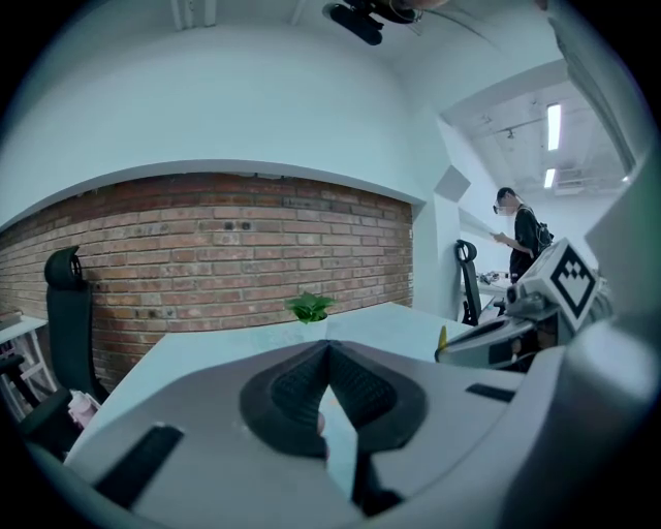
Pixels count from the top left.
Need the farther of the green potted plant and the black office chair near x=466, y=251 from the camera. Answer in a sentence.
Comparing the green potted plant with the black office chair near x=466, y=251, the object at greater depth is the black office chair.
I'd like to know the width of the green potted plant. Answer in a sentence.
Edge to edge, the green potted plant spans 140 mm.
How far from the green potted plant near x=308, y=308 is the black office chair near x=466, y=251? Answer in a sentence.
Measured point to point, the black office chair near x=466, y=251 and the green potted plant near x=308, y=308 are 1217 mm apart.
